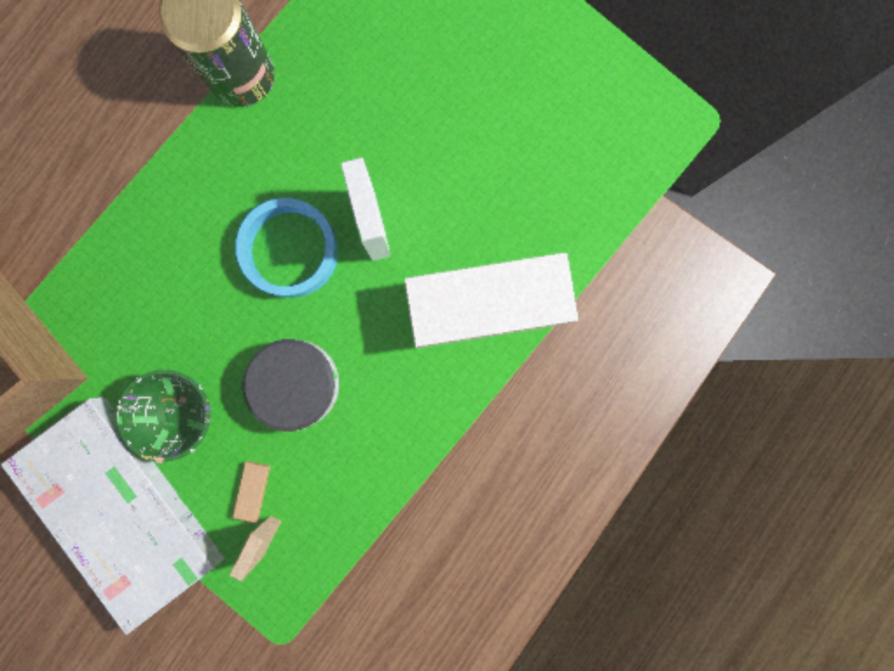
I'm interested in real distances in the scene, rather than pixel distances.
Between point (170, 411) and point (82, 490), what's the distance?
~10 cm
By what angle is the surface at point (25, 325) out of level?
~90°
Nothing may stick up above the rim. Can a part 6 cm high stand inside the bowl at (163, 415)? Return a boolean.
false
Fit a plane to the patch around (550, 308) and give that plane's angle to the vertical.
~90°
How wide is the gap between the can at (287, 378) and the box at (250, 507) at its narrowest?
~4 cm
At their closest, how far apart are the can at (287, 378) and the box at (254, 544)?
~8 cm
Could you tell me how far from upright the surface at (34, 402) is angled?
~0°
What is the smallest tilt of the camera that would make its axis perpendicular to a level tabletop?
~3°
